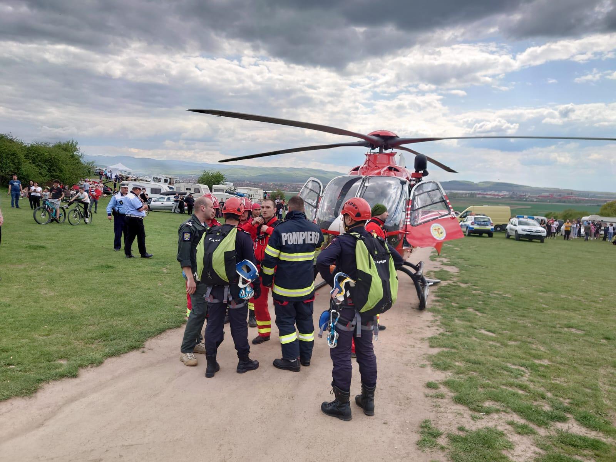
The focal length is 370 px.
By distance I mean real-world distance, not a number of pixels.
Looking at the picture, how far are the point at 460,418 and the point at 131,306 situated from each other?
211 inches

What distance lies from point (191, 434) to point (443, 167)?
903 centimetres

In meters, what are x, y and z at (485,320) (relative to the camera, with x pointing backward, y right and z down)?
(-7.08, 3.36, 1.69)

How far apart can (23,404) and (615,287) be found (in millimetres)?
13699

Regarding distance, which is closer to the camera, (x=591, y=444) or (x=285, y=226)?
(x=591, y=444)

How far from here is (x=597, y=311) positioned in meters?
8.00

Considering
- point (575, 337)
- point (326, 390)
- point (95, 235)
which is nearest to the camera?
point (326, 390)

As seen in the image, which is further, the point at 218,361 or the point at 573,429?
the point at 218,361

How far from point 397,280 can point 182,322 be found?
382 cm

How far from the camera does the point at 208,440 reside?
3234 millimetres

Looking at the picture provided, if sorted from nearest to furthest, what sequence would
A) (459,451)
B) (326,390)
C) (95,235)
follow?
(459,451) < (326,390) < (95,235)

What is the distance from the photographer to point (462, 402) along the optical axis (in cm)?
401

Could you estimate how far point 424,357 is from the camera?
17.2 feet

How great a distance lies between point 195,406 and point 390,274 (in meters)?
2.38

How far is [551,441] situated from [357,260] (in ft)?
7.85

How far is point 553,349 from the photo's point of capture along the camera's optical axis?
18.7 ft

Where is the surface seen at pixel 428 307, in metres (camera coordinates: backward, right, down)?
(-7.95, 2.56, 1.61)

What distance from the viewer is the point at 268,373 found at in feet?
15.1

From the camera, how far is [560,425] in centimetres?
368

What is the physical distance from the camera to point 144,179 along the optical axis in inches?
2249

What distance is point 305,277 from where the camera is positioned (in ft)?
15.7

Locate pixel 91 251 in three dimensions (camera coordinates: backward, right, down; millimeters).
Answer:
(-10695, -6194, 588)

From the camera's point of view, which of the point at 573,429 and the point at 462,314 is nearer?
the point at 573,429
